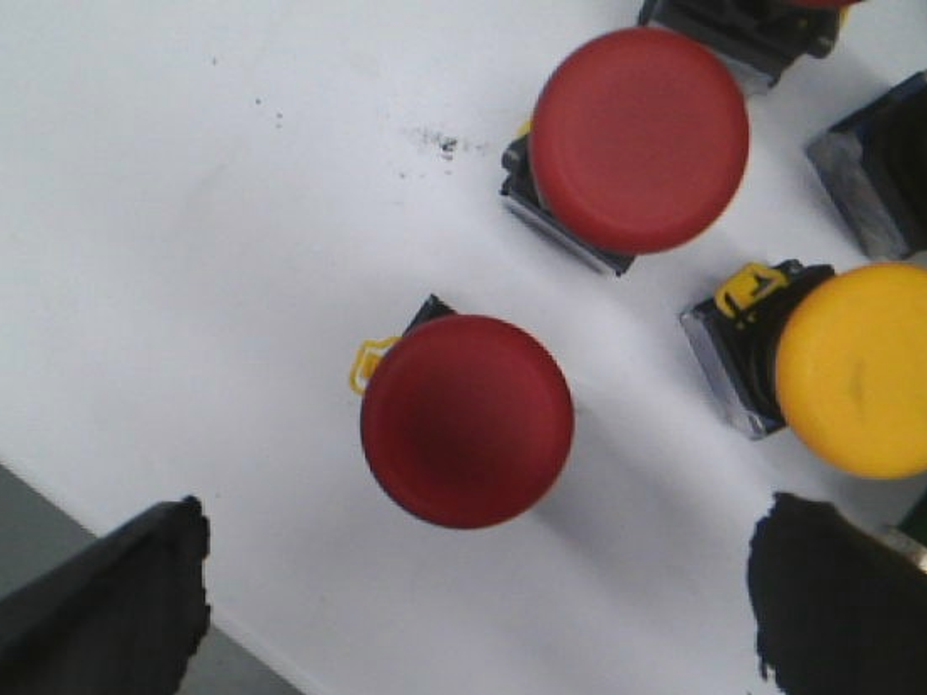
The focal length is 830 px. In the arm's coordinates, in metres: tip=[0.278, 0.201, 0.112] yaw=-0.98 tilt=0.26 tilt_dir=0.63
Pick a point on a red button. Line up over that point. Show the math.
Red button: at (468, 421)
Going straight down, the gripper lands at: (481, 536)
Gap right in the picture ≈ -0.003 m
Gap up in the picture ≈ 0.020 m
Picture right, in the arm's axes = (cos(yaw), sin(yaw)) = (cos(-0.98), sin(-0.98)) = (0.557, -0.830)
Picture up, in the arm's axes = (-sin(yaw), cos(yaw)) = (0.830, 0.557)
Move = gap right · picture right + gap up · picture up = -0.003 · (0.557, -0.830) + 0.020 · (0.830, 0.557) = (0.015, 0.014) m
Goal = tip + move = (0.278, 0.201) + (0.015, 0.014) = (0.293, 0.215) m
Length of the move = √(0.015² + 0.014²) = 0.021 m
Lined up before the move (within 0.02 m)? 0.021 ≥ 0.02, so no
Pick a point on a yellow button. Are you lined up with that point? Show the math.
Yellow button: at (880, 367)
Going straight down, the gripper lands at: (481, 536)
Gap right in the picture ≈ 0.069 m
Gap up in the picture ≈ 0.032 m
Picture right, in the arm's axes = (cos(yaw), sin(yaw)) = (cos(-0.98), sin(-0.98)) = (0.557, -0.830)
Picture up, in the arm's axes = (-sin(yaw), cos(yaw)) = (0.830, 0.557)
Move = gap right · picture right + gap up · picture up = 0.069 · (0.557, -0.830) + 0.032 · (0.830, 0.557) = (0.065, -0.039) m
Goal = tip + move = (0.278, 0.201) + (0.065, -0.039) = (0.343, 0.162) m
Length of the move = √(0.065² + (-0.039)²) = 0.076 m
Lined up (within 0.02 m)? 0.076 ≥ 0.02, so no
